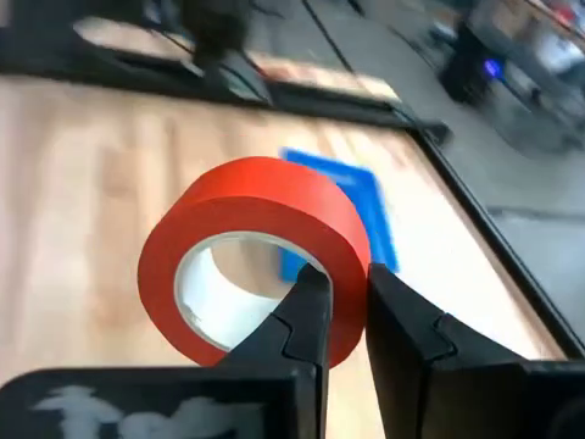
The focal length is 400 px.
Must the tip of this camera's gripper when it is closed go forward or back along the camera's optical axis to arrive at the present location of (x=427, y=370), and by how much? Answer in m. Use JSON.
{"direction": "back", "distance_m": 0.045}

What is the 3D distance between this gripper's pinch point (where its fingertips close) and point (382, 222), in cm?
31.9

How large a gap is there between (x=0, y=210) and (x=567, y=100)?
3684 millimetres

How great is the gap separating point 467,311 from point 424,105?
294.2 centimetres

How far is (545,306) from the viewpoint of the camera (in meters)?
0.47

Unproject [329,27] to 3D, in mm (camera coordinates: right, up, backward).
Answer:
(339, 1735, -3563)

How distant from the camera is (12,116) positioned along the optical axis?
1.393 feet

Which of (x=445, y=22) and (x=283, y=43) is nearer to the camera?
(x=283, y=43)

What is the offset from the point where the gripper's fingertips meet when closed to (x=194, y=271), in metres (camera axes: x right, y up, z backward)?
(-0.046, 0.003, -0.011)

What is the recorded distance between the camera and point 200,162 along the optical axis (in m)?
0.47

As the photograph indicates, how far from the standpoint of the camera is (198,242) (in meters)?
0.10

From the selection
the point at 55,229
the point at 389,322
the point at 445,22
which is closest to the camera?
the point at 389,322

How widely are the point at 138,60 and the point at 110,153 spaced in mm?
178

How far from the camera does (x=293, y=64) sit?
711mm

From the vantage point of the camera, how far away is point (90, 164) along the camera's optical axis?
414 mm

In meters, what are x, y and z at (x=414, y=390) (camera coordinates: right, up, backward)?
(0.022, -0.031, -0.070)

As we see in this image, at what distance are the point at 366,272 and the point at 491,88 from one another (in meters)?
3.96

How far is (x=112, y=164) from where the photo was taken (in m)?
0.42

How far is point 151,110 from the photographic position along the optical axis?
0.51m

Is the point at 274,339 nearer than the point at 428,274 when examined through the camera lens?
Yes

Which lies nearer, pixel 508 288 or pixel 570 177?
pixel 508 288

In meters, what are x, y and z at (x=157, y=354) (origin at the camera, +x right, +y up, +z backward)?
(-0.101, -0.102, -0.306)

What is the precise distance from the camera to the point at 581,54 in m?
2.84

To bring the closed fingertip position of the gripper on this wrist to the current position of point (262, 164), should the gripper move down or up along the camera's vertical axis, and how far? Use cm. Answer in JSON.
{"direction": "up", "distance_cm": 3.4}

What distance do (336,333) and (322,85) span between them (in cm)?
63.9

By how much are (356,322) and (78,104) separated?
1.566ft

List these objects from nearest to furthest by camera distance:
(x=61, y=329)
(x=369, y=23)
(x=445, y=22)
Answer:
1. (x=61, y=329)
2. (x=369, y=23)
3. (x=445, y=22)
